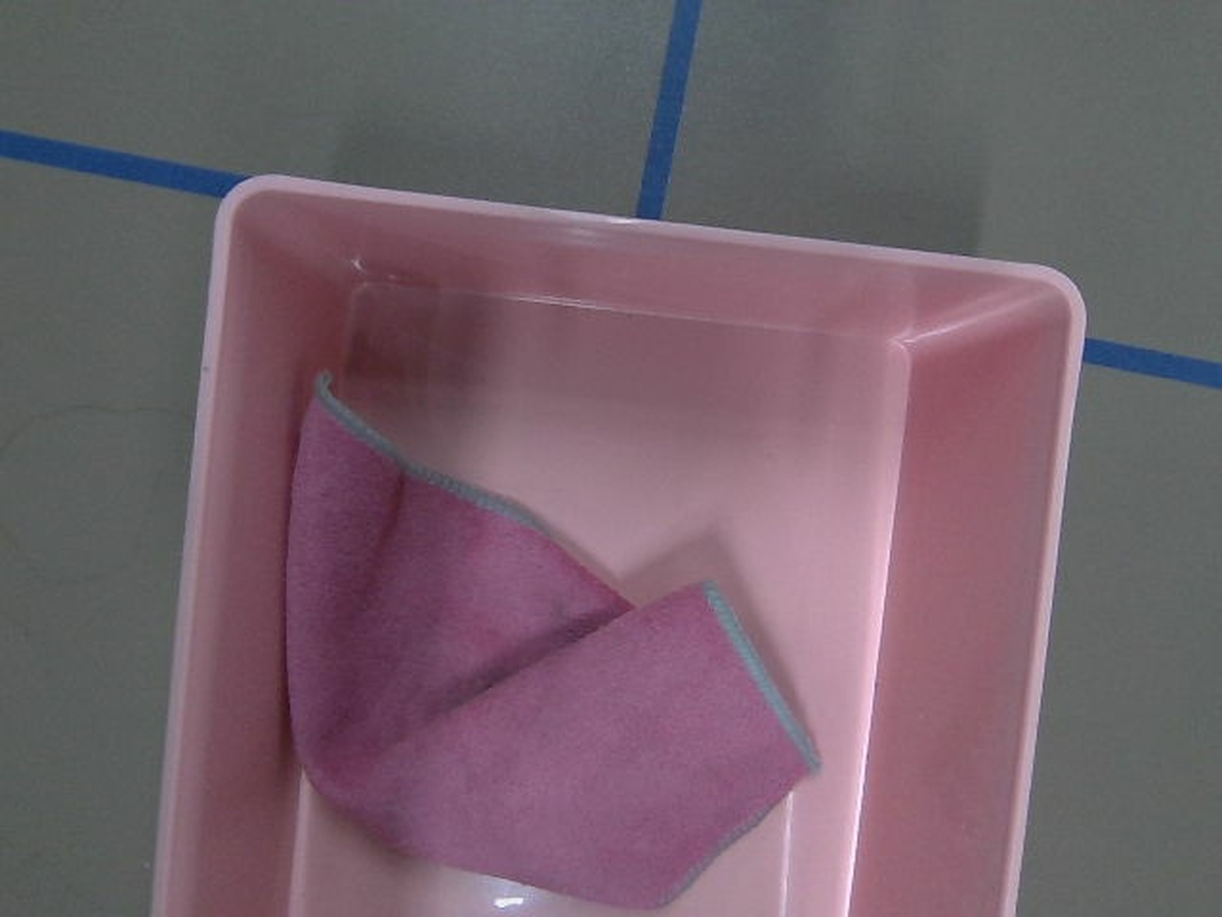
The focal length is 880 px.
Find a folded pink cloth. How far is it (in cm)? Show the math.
Position in the image: (518, 746)
Opposite edges: (287, 581), (756, 824)
Span in pixels = sqrt((756 - 287)^2 + (824 - 581)^2) = 528 px
Actual span: about 19.8 cm
Distance from the camera = focal length * actual span / span in pixels = 880 * 19.8 / 528 = 33.0 cm
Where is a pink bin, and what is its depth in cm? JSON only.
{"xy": [974, 575], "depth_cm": 29.0}
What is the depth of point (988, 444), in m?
0.289
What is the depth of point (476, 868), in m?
0.324
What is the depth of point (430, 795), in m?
0.317
